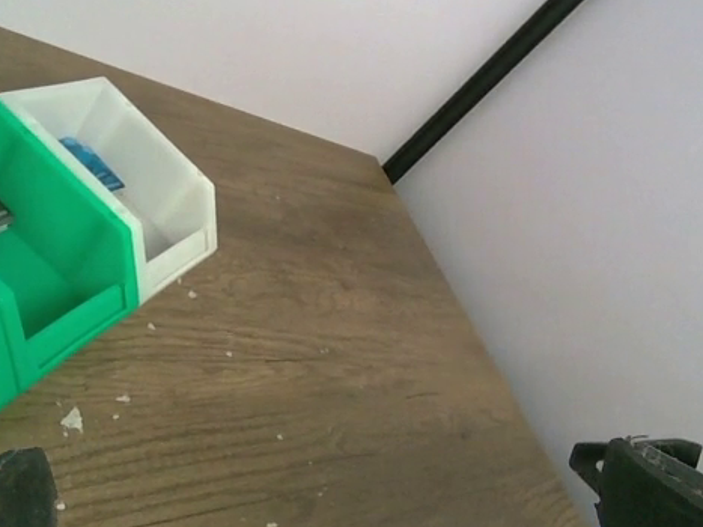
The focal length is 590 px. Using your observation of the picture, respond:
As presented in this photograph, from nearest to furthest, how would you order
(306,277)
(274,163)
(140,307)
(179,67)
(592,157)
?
(140,307), (306,277), (179,67), (274,163), (592,157)

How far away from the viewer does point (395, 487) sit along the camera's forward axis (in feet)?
1.85

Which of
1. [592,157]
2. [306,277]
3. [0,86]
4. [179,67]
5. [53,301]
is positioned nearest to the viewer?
[53,301]

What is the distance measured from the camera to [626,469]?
0.290 ft

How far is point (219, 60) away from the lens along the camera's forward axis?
0.75 metres

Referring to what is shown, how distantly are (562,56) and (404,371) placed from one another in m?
0.55

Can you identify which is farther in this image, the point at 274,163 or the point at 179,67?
the point at 274,163

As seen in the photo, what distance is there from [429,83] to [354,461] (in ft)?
2.08

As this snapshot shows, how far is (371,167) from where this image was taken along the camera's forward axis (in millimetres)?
1005

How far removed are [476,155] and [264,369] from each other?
59.4cm

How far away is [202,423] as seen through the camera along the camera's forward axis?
0.46 meters

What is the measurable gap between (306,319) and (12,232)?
298 millimetres

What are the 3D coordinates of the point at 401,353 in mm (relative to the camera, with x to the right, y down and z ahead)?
(59, 108, 713)

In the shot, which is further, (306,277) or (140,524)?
(306,277)

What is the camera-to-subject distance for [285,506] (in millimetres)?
465

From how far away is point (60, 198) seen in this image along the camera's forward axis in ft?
1.39

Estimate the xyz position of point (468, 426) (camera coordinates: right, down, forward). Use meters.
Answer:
(0.140, 0.196, 0.712)

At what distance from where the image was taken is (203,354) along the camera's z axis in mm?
505

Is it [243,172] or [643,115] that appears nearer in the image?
[243,172]

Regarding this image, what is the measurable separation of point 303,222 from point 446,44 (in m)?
0.37

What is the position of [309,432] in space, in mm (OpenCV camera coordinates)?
(-39, 153, 533)

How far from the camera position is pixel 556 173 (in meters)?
0.89

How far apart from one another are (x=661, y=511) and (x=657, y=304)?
0.78 m
